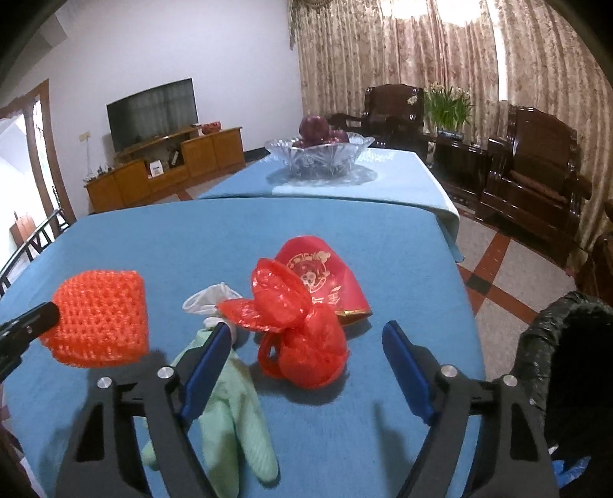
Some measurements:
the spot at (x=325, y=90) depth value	2.83 metres
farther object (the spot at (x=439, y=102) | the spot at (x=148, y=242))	the spot at (x=439, y=102)
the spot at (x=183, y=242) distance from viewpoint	0.34 metres
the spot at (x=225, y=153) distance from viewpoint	2.67 metres
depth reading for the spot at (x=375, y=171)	0.56 metres
